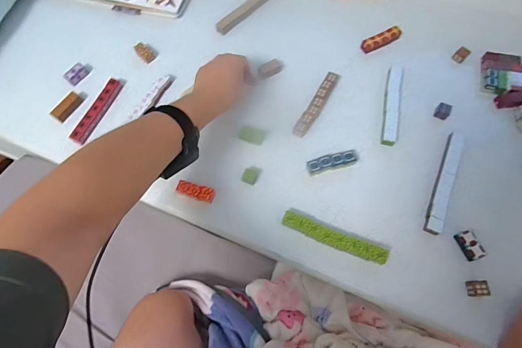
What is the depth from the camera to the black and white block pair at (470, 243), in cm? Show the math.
Edge pixels: (461, 231), (479, 259)
Actual size across the line of sight ≈ 4.9 cm
Size in the image = √((479 − 461)² + (259 − 231)²) = 33 px
Focal length ≈ 340 px
Distance from the camera = focal length × actual size / size in the image = 340 × 4.9 / 33 = 50.5 cm
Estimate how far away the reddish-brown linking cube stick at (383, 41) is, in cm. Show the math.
Edge pixels: (360, 49), (401, 30)
Actual size across the line of sight ≈ 9.0 cm
Size in the image = √((401 − 360)² + (49 − 30)²) = 45 px
Distance from the camera = focal length × actual size / size in the image = 340 × 9.0 / 45 = 68.0 cm
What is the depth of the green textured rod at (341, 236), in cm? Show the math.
Edge pixels: (282, 216), (387, 259)
Actual size across the line of sight ≈ 17.3 cm
Size in the image = √((387 − 282)² + (259 − 216)²) = 113 px
Distance from the camera = focal length × actual size / size in the image = 340 × 17.3 / 113 = 52.1 cm
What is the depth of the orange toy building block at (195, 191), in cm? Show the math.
Edge pixels: (176, 186), (214, 196)
Actual size across the line of sight ≈ 6.6 cm
Size in the image = √((214 − 176)² + (196 − 186)²) = 39 px
Distance from the camera = focal length × actual size / size in the image = 340 × 6.6 / 39 = 57.5 cm
